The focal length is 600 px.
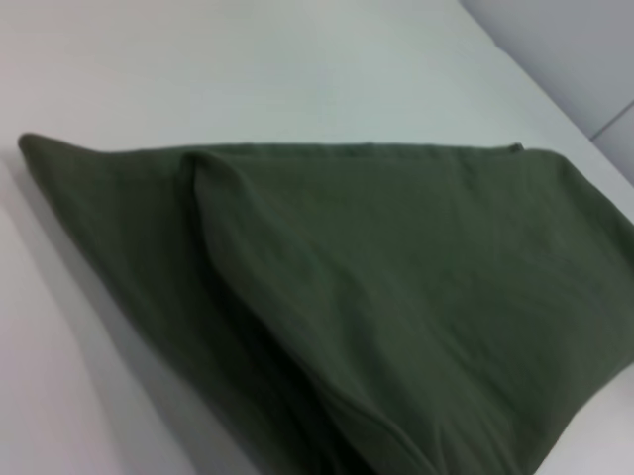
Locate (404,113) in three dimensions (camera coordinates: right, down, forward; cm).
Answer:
(8.5, -11.7, 54.9)

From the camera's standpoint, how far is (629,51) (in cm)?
91.1

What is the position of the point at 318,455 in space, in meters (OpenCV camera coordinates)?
(0.003, 0.085, 0.240)

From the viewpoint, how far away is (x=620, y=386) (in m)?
0.437

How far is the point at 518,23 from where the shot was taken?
1010mm

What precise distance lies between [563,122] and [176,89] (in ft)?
2.311

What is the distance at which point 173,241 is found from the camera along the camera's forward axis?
0.875ft

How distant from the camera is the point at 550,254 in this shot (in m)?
0.482

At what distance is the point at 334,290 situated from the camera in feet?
0.970

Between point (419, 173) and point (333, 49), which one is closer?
point (419, 173)

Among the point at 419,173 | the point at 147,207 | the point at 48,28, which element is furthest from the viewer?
the point at 419,173

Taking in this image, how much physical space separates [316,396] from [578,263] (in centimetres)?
33.5

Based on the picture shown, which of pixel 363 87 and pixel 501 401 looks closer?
pixel 501 401

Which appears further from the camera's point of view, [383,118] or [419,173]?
[383,118]

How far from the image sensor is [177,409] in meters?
0.221

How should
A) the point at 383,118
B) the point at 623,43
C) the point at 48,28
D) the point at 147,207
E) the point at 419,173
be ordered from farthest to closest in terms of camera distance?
the point at 623,43
the point at 383,118
the point at 419,173
the point at 48,28
the point at 147,207

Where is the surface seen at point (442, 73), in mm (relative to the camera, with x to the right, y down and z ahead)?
(152, -195, 701)

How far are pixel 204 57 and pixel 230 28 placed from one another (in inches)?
2.63

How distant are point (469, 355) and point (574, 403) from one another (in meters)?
0.081

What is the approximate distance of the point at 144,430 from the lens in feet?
0.683

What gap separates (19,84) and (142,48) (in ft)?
0.319

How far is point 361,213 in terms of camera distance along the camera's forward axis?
0.369 m

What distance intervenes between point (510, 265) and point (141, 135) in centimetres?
27.0
